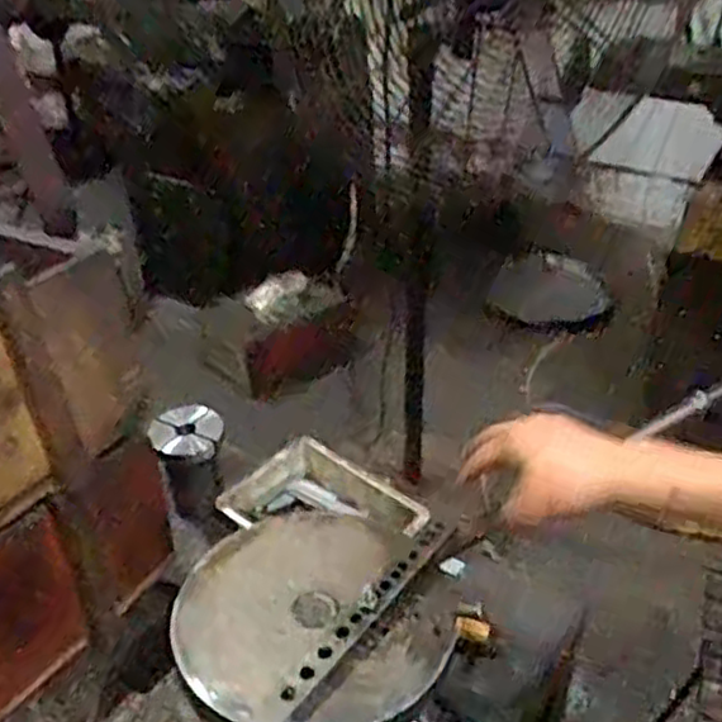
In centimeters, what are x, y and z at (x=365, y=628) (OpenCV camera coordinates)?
(0.3, 17.5, 54.3)

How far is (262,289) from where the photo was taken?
7.443 feet

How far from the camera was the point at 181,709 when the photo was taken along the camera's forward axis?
0.54m

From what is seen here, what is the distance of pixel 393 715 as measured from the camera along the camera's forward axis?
0.51m

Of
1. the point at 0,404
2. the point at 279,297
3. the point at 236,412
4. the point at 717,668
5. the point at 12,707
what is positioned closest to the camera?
the point at 0,404

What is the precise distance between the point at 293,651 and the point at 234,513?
0.905 ft

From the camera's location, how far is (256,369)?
7.909ft

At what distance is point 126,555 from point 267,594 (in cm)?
21.0

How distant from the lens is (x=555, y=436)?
0.58 meters

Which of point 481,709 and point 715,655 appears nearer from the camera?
point 481,709

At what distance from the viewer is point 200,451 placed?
79.6cm

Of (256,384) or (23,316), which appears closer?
(23,316)

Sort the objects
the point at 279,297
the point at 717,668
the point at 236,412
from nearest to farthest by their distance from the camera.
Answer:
the point at 717,668
the point at 279,297
the point at 236,412

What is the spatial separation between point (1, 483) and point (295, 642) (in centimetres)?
22.9

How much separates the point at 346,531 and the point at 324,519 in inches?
0.93

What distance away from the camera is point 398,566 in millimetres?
586

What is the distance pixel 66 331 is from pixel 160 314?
1.99 metres

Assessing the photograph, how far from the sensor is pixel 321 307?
2.13m

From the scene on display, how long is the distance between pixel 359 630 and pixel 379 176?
4.064ft

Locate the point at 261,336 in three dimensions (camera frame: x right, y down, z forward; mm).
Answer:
(-274, -67, 2336)

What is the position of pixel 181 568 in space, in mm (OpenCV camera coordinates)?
(-165, 192, 777)

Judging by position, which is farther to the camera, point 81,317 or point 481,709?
point 481,709

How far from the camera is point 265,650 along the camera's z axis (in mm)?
548
